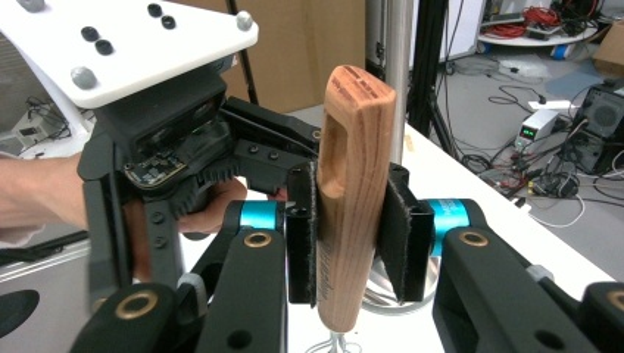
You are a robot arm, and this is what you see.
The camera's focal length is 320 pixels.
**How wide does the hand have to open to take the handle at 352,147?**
0.017 meters wide.

